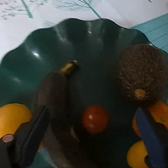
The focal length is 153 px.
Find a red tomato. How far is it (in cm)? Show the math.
Pixel: (94, 118)
Edge pixels: (82, 116), (107, 123)
Apparent size = √((107 - 82)² + (123 - 116)²) = 26 px
Real size ≈ 2.4 cm
Depth = focal length × real size / apparent size = 153 × 2.4 / 26 = 14.1 cm
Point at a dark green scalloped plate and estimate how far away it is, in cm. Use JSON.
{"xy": [11, 60], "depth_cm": 15.8}
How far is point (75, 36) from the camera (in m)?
0.185
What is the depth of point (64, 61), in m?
0.180
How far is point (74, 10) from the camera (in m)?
0.227
